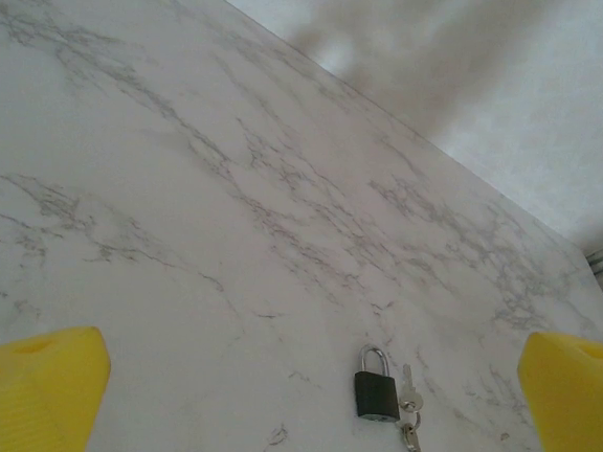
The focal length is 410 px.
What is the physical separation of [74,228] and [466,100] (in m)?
0.496

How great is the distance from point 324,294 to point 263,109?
0.189 m

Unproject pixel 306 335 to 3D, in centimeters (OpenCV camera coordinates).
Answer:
(0.3, 7.4, 27.8)

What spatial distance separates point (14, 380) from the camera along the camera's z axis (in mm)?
68

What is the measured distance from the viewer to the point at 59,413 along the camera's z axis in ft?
0.261

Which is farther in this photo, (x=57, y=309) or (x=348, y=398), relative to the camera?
(x=348, y=398)

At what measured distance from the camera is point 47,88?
26.2 cm

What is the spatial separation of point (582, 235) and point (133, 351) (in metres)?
0.802

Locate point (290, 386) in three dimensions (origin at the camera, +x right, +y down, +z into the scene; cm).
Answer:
(-0.7, 9.8, 25.0)

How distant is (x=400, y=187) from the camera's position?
1.535 feet

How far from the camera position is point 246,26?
45.6 cm

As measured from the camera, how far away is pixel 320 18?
0.470 m

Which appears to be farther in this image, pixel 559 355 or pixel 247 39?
pixel 247 39

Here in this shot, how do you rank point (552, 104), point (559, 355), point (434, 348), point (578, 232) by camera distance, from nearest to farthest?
point (559, 355) < point (434, 348) < point (552, 104) < point (578, 232)

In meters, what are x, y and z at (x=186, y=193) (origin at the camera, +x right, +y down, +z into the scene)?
(-0.079, -0.023, 0.283)

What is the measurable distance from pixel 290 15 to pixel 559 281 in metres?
0.540

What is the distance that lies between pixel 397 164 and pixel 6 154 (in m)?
0.388

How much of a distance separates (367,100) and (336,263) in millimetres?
292

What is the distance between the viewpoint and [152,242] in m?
0.248

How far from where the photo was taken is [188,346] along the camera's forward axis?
0.744ft

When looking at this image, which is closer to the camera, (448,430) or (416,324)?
(448,430)

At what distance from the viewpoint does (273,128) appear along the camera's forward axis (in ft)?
1.261

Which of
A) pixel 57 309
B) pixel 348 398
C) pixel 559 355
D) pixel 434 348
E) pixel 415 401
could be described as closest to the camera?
pixel 559 355
